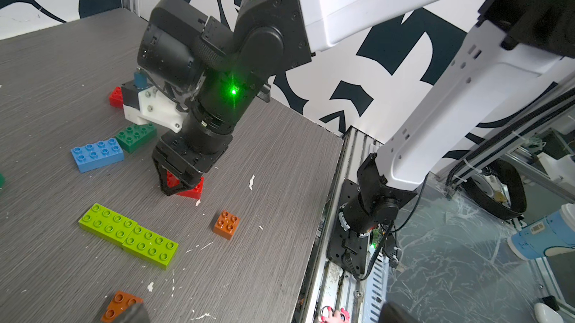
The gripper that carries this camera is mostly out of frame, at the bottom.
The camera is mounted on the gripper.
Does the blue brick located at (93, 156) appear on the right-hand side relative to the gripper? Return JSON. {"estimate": false}
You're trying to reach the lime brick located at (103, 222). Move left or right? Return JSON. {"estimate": "left"}
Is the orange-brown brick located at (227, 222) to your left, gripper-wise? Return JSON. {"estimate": true}
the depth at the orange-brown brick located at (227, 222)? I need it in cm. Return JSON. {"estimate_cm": 38.6}
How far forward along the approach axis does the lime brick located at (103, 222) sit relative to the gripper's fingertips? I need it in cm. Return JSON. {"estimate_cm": 20.3}
